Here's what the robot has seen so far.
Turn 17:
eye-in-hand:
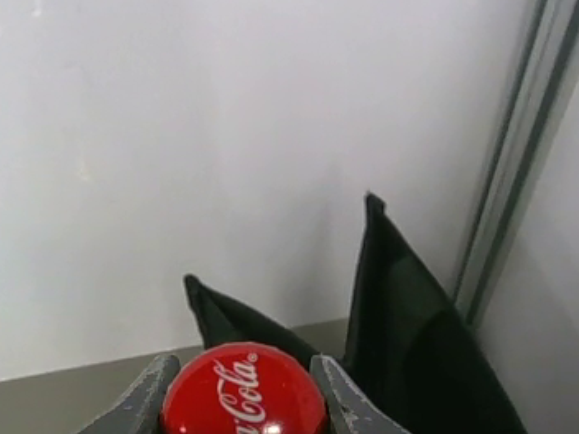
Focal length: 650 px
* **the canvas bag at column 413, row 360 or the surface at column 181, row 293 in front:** canvas bag at column 413, row 360
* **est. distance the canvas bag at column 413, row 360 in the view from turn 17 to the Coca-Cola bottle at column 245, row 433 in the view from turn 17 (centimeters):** 29.1
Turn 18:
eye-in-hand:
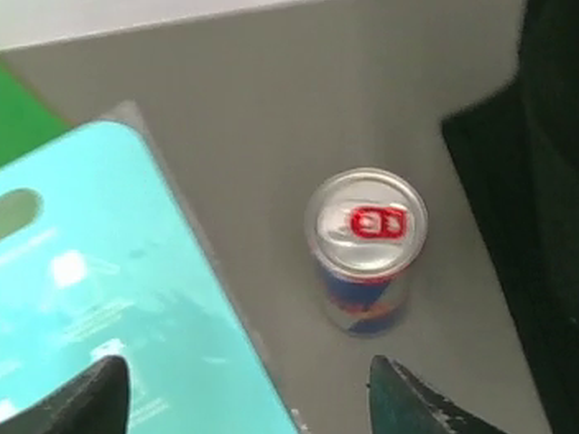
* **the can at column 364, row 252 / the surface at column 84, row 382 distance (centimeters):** 18.0
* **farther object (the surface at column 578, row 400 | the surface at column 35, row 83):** surface at column 35, row 83
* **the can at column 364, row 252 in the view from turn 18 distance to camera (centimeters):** 28.3
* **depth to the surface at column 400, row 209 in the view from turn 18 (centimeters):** 28.7
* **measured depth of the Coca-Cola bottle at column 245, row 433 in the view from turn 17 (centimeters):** 9.5
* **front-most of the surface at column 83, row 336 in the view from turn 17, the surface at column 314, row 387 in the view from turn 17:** surface at column 314, row 387 in the view from turn 17
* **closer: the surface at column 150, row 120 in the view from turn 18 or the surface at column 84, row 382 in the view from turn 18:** surface at column 84, row 382 in the view from turn 18
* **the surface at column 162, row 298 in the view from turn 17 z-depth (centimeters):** 55.7
